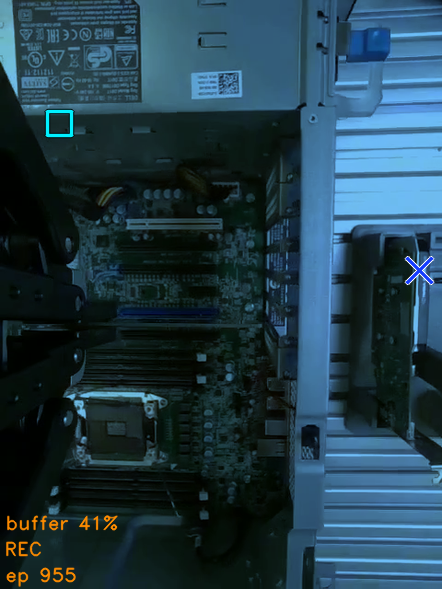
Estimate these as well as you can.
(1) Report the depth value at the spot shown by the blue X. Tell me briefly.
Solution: Looks like 271 millimetres.
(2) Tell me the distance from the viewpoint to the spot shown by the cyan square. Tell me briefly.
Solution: Maybe 198 millimetres.
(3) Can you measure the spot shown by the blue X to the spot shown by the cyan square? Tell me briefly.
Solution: Looks like 262 millimetres.
